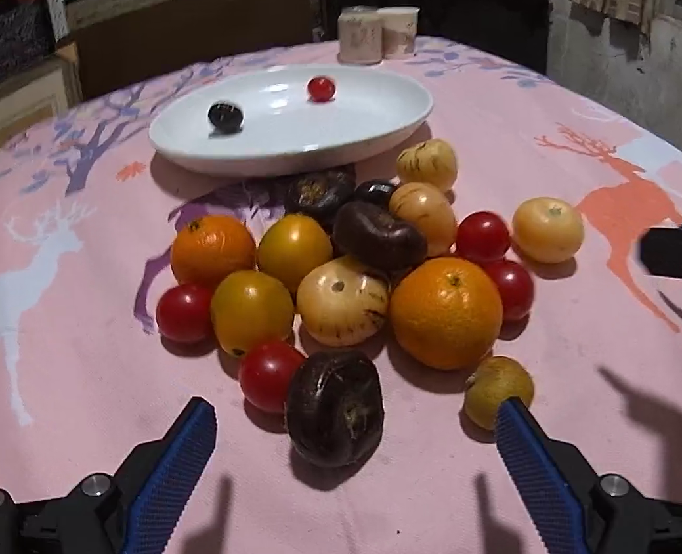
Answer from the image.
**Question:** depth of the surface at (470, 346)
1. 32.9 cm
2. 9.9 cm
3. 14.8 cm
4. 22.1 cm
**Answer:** 3.

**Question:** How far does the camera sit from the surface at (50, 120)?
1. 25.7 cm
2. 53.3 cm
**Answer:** 2.

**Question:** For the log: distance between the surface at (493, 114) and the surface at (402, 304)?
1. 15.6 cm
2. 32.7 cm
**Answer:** 2.

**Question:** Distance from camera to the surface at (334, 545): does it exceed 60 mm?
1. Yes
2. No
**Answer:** 1.

